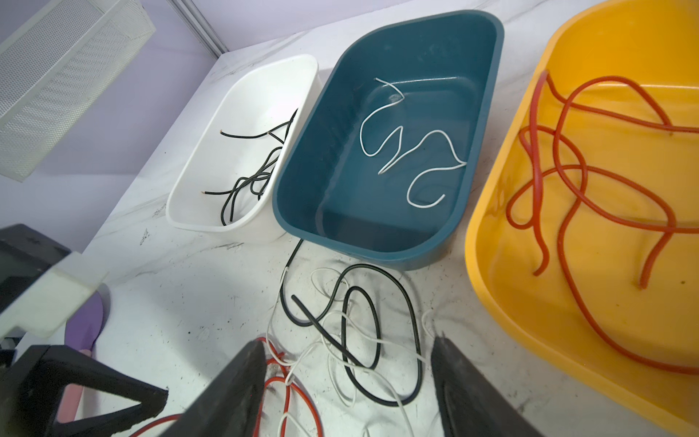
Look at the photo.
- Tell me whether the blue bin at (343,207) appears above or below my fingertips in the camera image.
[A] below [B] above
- [B] above
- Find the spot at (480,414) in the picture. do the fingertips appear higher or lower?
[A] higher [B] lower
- [A] higher
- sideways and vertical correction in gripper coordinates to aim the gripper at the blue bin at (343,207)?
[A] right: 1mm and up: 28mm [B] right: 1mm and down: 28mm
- [B] right: 1mm and down: 28mm
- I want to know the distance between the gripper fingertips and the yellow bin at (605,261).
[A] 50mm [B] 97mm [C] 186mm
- [C] 186mm
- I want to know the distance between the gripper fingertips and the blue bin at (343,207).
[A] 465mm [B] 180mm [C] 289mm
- [B] 180mm
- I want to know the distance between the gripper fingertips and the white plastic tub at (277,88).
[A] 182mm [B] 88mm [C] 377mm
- [C] 377mm
